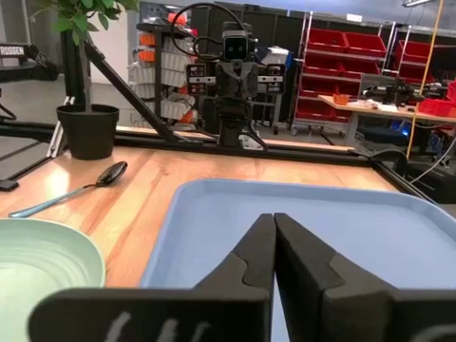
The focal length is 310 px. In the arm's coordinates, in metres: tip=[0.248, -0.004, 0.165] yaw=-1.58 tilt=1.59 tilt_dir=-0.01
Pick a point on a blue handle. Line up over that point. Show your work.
Blue handle: at (48, 204)
Spot straight below the gripper: below the picture
Offset right in the picture ≈ -0.277 m
Offset up in the picture ≈ 0.306 m
Picture right, in the arm's axes = (cos(yaw), sin(yaw)) = (cos(-1.58), sin(-1.58)) = (-0.009, -1.000)
Picture up, in the arm's axes = (-sin(yaw), cos(yaw)) = (1.000, -0.009)
Move = offset right · picture right + offset up · picture up = -0.277 · (-0.009, -1.000) + 0.306 · (1.000, -0.009) = (0.308, 0.274) m
Goal = tip + move = (0.248, -0.004) + (0.308, 0.274) = (0.556, 0.270) m
Distance to move = √(0.308² + 0.274²) = 0.412 m
Already lined up (within 0.02 m)? 0.412 ≥ 0.02, so no
